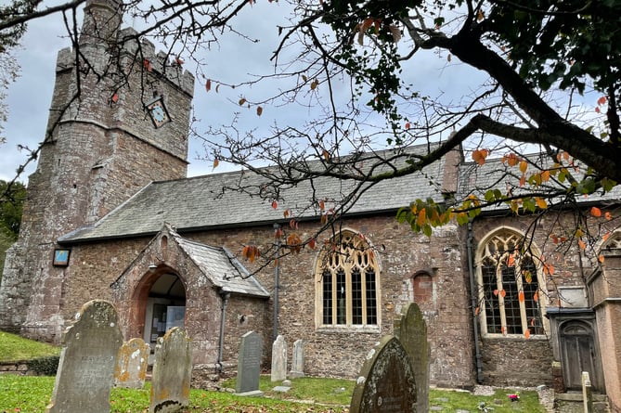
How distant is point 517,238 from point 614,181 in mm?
10282

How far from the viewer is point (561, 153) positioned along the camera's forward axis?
5598mm

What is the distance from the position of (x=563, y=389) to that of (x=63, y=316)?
16.9 metres

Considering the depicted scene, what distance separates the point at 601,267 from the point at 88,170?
19.3 metres

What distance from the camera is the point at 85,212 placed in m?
19.4

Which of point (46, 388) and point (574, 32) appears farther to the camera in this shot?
point (46, 388)

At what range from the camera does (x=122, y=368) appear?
1091 centimetres

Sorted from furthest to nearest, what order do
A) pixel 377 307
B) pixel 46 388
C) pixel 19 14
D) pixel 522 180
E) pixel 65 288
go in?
pixel 65 288
pixel 377 307
pixel 46 388
pixel 522 180
pixel 19 14

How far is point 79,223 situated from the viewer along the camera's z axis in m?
19.1

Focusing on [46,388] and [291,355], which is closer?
[46,388]

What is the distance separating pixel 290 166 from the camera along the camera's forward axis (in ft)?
14.6

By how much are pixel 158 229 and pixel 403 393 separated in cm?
1431

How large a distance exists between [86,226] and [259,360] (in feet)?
38.7

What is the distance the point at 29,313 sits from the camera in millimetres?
17891

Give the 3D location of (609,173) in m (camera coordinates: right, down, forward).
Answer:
(2.25, -0.25, 3.41)

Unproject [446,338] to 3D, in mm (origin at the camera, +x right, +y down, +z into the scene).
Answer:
(3700, 3599, 12391)

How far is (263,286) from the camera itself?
50.5 feet

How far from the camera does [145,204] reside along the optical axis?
20000mm

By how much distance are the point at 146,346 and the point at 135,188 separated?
11868 millimetres

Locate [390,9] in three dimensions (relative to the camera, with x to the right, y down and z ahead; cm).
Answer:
(73, -180, 414)

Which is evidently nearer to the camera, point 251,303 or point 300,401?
point 300,401

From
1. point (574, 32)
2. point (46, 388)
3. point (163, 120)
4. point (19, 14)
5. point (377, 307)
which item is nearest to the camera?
point (19, 14)

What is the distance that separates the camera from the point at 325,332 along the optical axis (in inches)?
559
